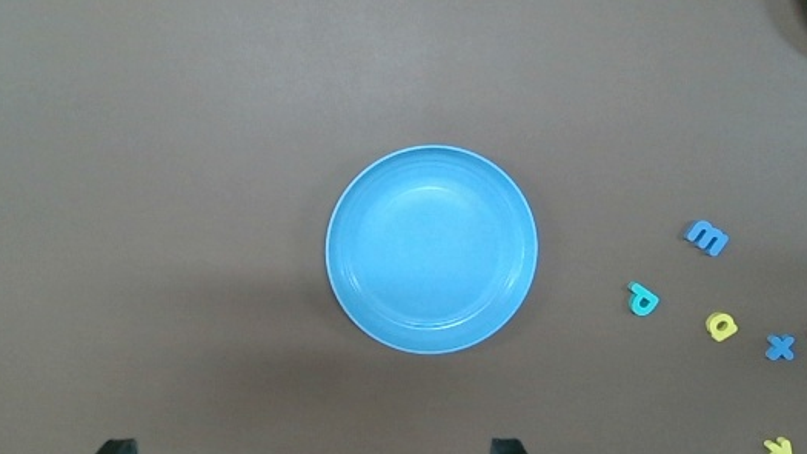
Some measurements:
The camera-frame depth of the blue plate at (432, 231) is 57.2 centimetres.
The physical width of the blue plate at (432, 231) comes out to 19.6 centimetres.
